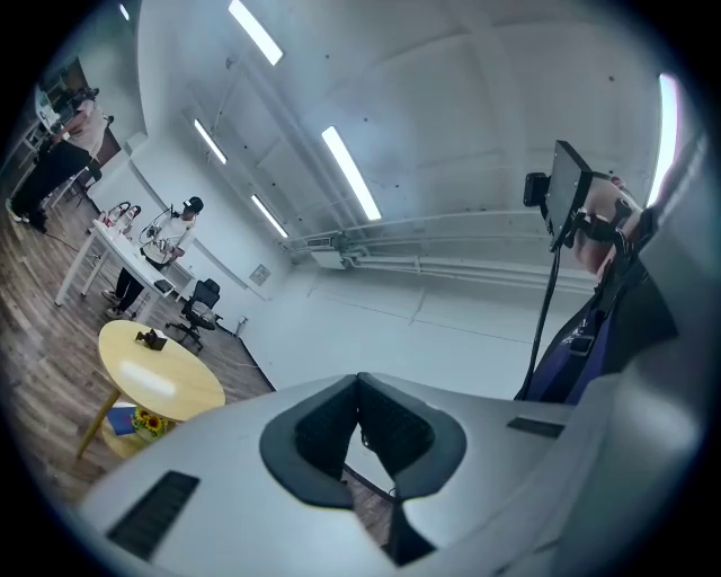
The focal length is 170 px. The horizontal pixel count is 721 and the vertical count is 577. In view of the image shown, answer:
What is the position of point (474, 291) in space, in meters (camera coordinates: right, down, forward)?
(1.861, 0.117, 2.539)

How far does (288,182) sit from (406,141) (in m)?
2.857

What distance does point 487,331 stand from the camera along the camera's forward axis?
6.816 feet

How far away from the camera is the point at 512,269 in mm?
1805

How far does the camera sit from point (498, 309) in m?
2.172

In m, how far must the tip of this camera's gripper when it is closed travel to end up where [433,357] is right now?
2.554

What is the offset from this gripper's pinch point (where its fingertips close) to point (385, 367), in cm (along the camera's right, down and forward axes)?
(33.5, 123.9, 233.3)

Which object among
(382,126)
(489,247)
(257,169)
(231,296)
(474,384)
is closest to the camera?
(474,384)

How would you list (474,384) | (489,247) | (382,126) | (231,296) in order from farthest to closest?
1. (231,296)
2. (489,247)
3. (382,126)
4. (474,384)

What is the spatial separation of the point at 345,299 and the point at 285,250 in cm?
352.0

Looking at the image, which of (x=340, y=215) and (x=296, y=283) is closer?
(x=340, y=215)

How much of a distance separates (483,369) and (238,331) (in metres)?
6.521

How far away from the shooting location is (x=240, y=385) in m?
2.263

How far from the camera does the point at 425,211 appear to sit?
9.796 feet

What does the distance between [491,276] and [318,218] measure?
400.3cm

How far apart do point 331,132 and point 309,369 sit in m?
3.782

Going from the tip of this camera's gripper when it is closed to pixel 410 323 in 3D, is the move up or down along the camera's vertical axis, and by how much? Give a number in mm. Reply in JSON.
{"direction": "down", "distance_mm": 608}

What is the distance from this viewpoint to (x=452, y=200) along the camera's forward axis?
2.568m

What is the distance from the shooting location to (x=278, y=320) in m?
4.418

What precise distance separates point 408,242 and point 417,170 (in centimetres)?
132.1

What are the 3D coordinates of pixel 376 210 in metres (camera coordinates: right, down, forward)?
(0.186, -1.048, 2.268)

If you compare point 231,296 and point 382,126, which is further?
point 231,296

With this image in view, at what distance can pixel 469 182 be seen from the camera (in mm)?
2193

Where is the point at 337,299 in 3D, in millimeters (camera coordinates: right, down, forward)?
(-612, 346, 3907)

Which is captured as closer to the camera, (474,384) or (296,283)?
(474,384)

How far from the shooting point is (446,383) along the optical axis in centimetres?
193.1

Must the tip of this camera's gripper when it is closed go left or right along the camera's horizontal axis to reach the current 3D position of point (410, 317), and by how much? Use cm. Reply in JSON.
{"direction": "right", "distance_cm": 79.4}
